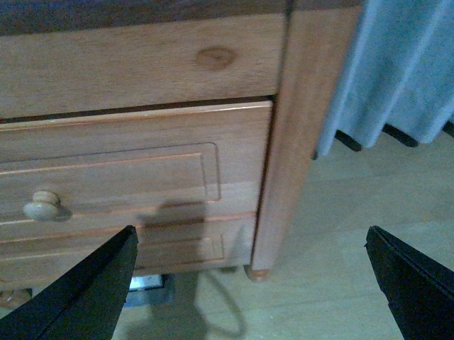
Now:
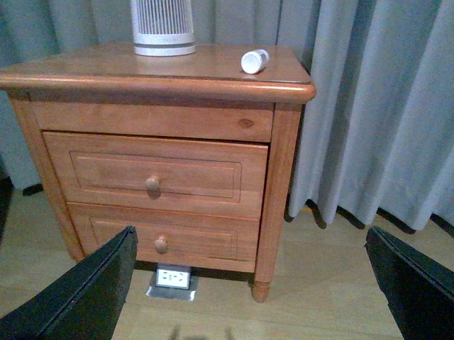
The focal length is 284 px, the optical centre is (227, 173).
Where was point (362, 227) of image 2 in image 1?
[360, 148]
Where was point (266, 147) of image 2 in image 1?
[267, 105]
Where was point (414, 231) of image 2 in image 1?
[420, 145]
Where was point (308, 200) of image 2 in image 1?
hidden
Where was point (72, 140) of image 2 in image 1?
out of view
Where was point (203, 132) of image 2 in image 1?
[113, 93]
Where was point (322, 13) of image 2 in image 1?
out of view
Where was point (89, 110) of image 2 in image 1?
out of view
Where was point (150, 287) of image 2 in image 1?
hidden
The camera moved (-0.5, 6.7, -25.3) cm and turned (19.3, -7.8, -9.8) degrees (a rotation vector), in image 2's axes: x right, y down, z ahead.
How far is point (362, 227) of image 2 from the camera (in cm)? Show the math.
Same point in image 1: (360, 148)
Lens distortion: small
With the camera's turn undone = (360, 148) rotated by (-19.3, 7.8, 9.8) degrees = (412, 277)
Disparity in x = 412 - 362 = 50 px
Pixels from centre = 412 - 227 = 185 px
Depth = (focal length · move right - pixels from centre · move ahead) / disparity = (284 · (-0.5) - 185 · (-25.3)) / 50 = (-142 - (-4680.5)) / 50 = 4538.5 / 50 = 90.8 cm
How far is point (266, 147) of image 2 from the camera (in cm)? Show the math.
Same point in image 1: (267, 105)
Lens distortion: small
With the camera's turn undone = (267, 105) rotated by (-19.3, 7.8, 9.8) degrees = (309, 212)
Disparity in y = 212 - 147 = 65 px
Pixels from centre = 212 - 173 = 39 px
Depth = (focal length · move down - pixels from centre · move ahead) / disparity = (284 · 6.7 - 39 · (-25.3)) / 65 = (1902.8 - (-986.7)) / 65 = 2889.5 / 65 = 44.5 cm
